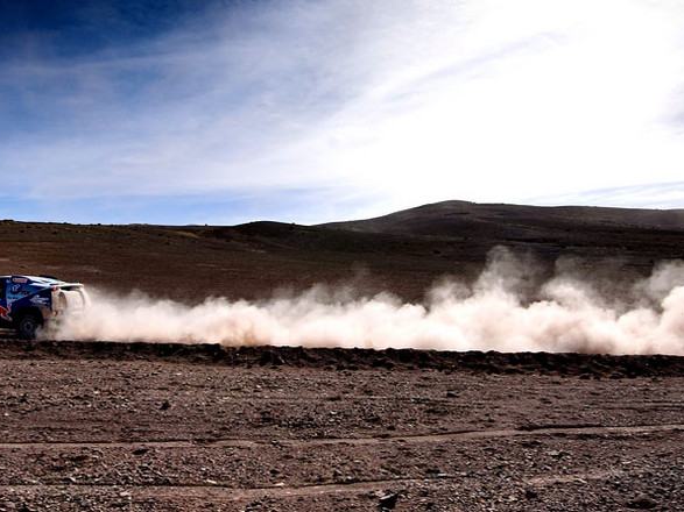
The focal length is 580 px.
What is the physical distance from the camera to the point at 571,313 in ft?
64.0

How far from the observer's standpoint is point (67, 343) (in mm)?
13874

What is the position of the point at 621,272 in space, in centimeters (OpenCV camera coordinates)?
(2032, 124, 4318)

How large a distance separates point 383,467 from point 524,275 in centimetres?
4074

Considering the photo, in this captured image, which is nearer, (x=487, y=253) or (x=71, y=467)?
(x=71, y=467)

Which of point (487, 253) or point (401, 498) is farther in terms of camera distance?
point (487, 253)

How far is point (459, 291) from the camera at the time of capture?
107 ft

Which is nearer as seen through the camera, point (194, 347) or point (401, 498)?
point (401, 498)

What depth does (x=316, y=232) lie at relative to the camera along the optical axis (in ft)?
241

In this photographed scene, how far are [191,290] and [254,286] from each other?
3762 mm

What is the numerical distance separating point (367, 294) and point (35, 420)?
77.3 feet

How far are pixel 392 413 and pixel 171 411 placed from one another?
130 inches

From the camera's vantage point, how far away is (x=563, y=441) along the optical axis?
7.65 metres

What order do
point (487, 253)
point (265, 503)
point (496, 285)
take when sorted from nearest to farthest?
point (265, 503)
point (496, 285)
point (487, 253)

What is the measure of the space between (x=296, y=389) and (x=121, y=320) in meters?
10.2

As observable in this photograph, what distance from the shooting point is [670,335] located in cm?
1731

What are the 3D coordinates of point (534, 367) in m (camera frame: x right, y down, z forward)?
(4.14, 2.41, 12.70)

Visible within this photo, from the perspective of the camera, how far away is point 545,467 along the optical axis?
6691 millimetres

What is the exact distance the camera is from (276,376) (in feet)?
36.6

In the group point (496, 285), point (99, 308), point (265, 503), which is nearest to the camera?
point (265, 503)

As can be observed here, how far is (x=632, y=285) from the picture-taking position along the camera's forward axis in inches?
1400

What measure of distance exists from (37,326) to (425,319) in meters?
12.0

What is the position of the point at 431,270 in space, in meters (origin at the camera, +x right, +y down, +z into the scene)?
(6.85, 1.13, 44.71)
